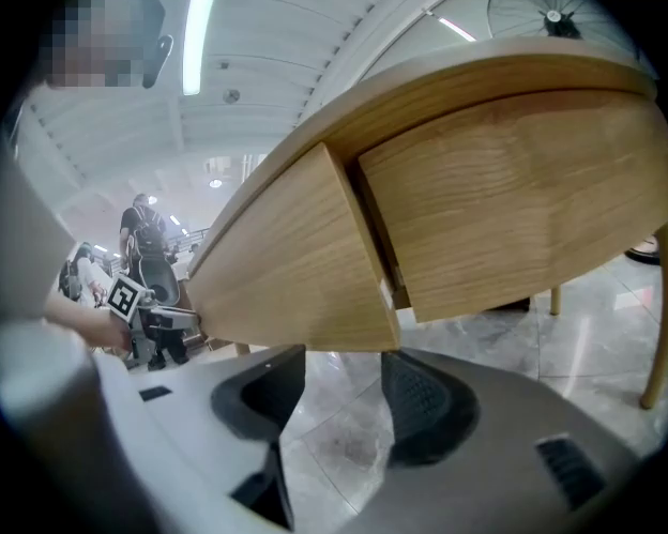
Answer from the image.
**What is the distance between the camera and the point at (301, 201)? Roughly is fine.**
9 centimeters

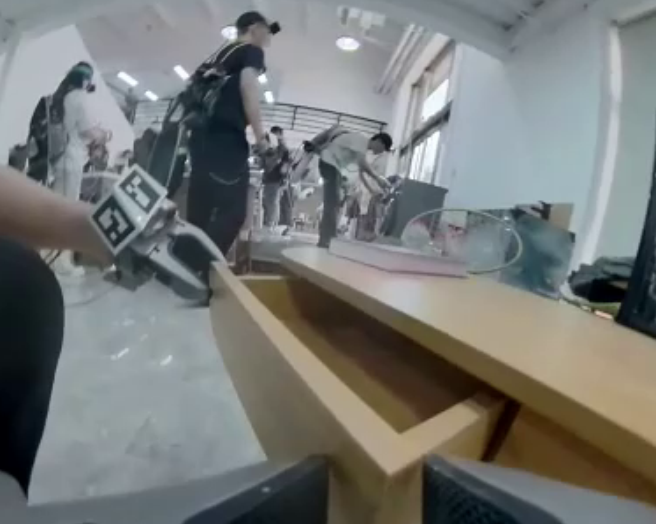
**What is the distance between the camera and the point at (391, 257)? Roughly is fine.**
38 centimeters

